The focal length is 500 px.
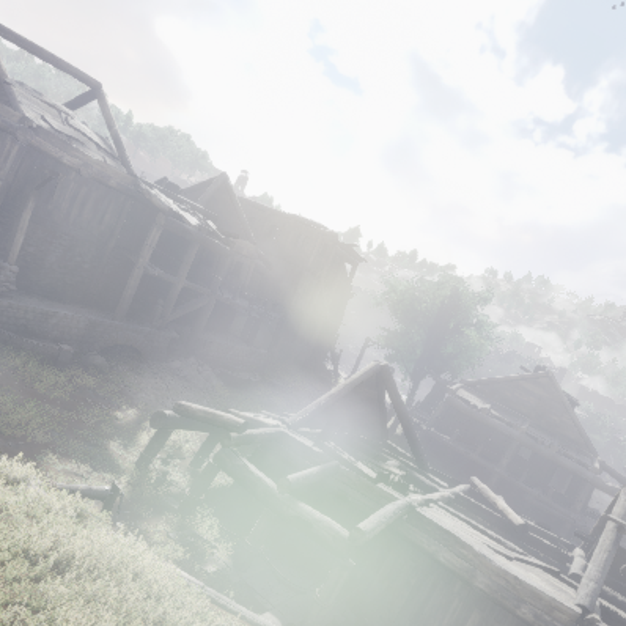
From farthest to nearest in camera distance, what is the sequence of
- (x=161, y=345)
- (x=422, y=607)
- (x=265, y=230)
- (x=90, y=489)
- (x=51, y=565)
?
(x=265, y=230) → (x=161, y=345) → (x=422, y=607) → (x=90, y=489) → (x=51, y=565)

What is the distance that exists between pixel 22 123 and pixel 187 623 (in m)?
18.9

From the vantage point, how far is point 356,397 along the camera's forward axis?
1902 cm

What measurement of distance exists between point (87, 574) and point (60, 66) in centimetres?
2372

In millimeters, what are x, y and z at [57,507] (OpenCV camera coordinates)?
(-3187, 2456, 6172)

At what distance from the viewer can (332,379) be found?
40.7m

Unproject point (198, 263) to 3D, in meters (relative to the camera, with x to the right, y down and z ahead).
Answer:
(-6.02, -2.46, 27.42)

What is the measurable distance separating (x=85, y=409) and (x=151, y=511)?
4853mm

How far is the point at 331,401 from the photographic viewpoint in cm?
1703

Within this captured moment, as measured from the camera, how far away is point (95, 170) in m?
21.1

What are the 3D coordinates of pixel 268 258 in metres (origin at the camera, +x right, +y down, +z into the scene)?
(-2.76, -3.20, 32.20)

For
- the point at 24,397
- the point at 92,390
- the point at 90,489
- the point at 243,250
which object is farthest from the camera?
the point at 243,250

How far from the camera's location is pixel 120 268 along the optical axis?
77.3ft

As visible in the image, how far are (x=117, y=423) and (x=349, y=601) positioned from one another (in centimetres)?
939

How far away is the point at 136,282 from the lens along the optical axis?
21.7 m

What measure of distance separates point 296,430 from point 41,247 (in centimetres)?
1262

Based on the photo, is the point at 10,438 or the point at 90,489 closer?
the point at 90,489

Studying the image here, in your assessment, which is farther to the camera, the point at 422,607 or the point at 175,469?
the point at 175,469

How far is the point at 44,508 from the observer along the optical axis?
5891 mm

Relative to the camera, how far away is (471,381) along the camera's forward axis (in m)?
31.1

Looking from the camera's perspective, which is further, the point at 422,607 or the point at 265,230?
the point at 265,230

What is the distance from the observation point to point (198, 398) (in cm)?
2242

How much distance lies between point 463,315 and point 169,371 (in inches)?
953
